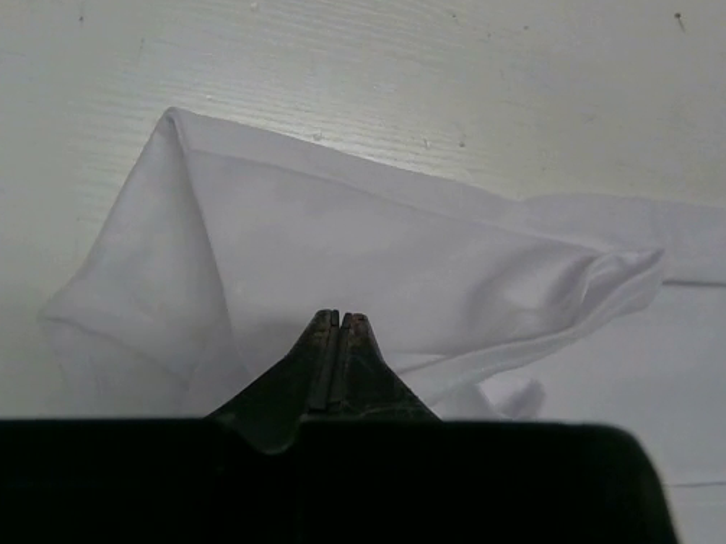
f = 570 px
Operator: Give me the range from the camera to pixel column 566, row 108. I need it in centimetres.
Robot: The camera is 27.3 centimetres from pixel column 566, row 108.
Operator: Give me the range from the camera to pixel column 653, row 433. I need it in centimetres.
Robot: The camera is 28.6 centimetres from pixel column 653, row 433.
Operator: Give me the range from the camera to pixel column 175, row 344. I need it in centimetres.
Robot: The camera is 23.5 centimetres from pixel column 175, row 344.
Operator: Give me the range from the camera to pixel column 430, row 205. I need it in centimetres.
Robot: The camera is 25.8 centimetres from pixel column 430, row 205.
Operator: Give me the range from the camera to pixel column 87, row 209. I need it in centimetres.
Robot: The camera is 22.7 centimetres from pixel column 87, row 209.
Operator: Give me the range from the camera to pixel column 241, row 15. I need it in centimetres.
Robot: The camera is 23.9 centimetres from pixel column 241, row 15.
